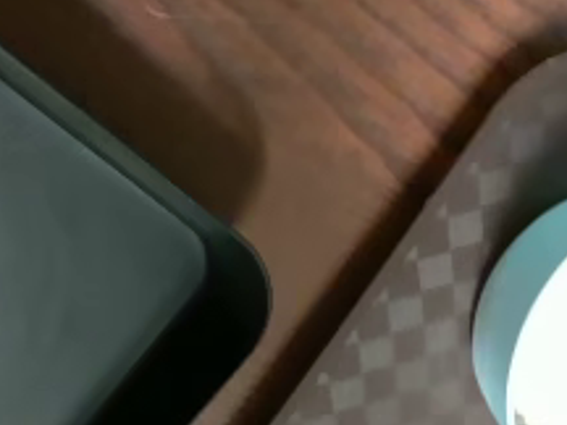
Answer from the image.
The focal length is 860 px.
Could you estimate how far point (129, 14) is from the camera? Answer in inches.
approx. 10.1 in
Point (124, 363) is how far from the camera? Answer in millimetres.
approx. 280 mm
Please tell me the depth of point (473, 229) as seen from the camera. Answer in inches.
approx. 12.0 in
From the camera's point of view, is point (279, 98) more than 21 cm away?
yes
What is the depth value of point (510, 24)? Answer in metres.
approx. 0.296 m
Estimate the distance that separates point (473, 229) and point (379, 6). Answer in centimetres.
approx. 8.3 cm
